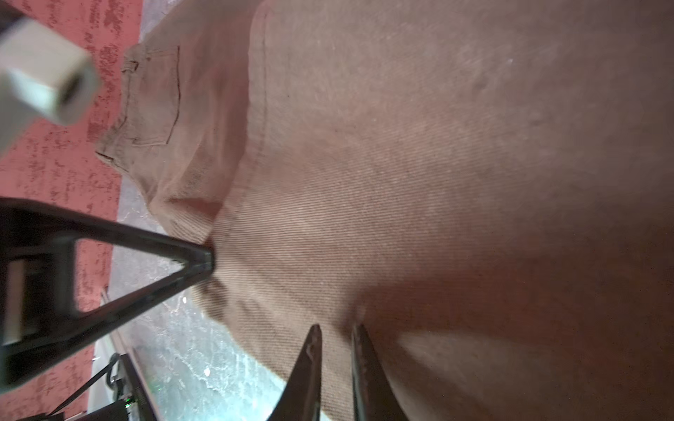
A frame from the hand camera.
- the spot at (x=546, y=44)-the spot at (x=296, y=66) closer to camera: spot at (x=546, y=44)
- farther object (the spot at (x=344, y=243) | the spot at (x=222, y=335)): spot at (x=222, y=335)
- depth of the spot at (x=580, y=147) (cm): 7.0
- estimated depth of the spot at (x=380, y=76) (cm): 10.0
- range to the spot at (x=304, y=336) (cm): 12.0
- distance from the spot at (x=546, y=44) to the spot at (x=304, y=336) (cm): 14.4
